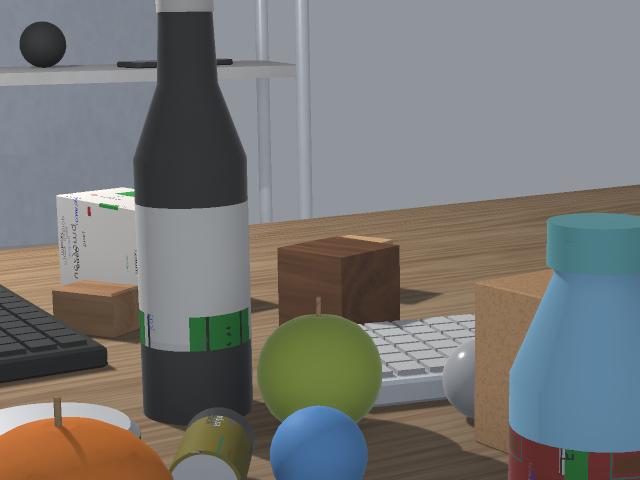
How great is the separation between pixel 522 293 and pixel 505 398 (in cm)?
5.4

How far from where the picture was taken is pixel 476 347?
0.637m

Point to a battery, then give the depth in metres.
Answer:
(214, 447), 0.546 metres

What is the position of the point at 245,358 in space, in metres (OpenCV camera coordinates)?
(-0.040, 0.063, 0.692)

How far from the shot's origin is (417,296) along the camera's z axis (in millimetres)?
980

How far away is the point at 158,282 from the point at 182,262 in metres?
0.018

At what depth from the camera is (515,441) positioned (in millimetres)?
379

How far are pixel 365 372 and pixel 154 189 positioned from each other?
0.143 meters

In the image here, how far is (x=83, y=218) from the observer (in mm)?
979

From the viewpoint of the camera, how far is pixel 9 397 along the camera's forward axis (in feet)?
2.414

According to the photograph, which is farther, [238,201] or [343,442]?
[238,201]

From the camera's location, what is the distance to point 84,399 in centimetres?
73.0

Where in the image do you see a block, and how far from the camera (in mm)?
(98, 308), 865 mm

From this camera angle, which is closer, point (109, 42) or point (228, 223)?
point (228, 223)

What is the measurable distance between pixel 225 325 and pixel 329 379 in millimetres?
73

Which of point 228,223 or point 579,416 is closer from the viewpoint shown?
point 579,416

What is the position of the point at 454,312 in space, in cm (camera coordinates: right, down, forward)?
(9.6, 5.2, 92.6)

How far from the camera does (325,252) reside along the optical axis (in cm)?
84.7

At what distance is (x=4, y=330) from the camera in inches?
32.60
